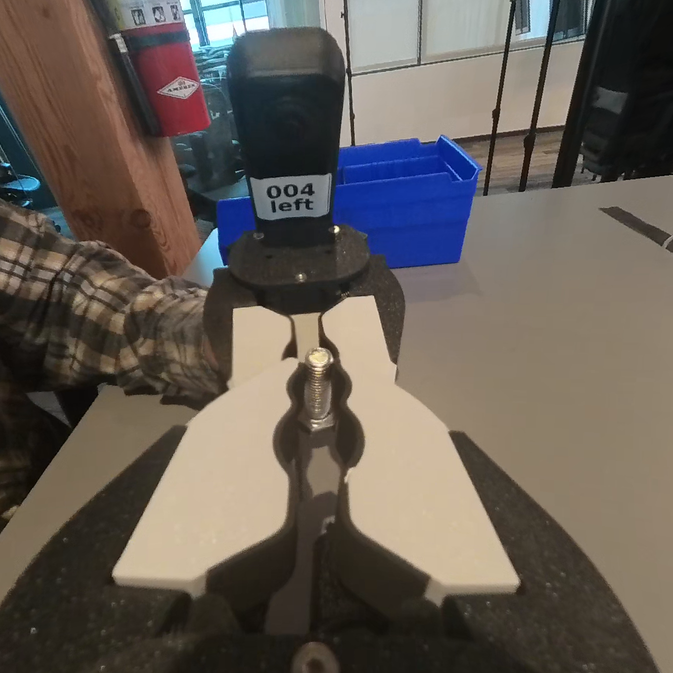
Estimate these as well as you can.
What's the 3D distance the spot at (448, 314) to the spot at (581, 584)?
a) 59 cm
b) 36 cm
b
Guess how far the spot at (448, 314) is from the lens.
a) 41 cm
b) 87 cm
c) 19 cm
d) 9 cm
a
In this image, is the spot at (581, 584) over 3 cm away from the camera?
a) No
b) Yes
b
